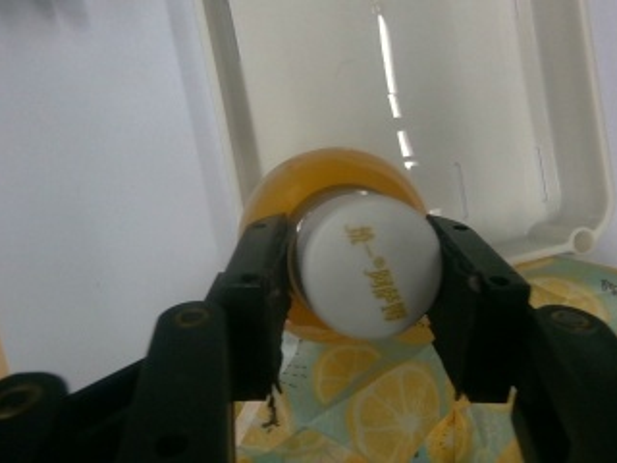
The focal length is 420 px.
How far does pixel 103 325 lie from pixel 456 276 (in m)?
0.221

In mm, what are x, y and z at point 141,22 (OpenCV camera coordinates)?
(-93, -117, 233)

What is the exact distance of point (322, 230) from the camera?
0.088 meters

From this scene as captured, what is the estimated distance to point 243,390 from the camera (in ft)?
0.256

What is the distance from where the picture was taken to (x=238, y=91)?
24.0 cm

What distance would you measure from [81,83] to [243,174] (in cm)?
10.2

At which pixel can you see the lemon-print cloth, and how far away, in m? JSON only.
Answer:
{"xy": [367, 386], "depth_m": 0.174}

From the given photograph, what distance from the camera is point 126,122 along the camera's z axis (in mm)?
236

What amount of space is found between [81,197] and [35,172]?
28 mm

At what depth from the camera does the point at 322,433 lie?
0.172 m

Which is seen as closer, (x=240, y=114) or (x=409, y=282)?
(x=409, y=282)

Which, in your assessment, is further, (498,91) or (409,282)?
(498,91)

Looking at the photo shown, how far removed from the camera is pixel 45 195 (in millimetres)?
234

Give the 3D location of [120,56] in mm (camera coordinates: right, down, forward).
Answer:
(-105, -97, 233)

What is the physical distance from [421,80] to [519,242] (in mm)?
116

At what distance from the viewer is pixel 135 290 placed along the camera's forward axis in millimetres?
242

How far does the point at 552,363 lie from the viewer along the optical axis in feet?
0.203

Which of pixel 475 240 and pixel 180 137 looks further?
pixel 180 137
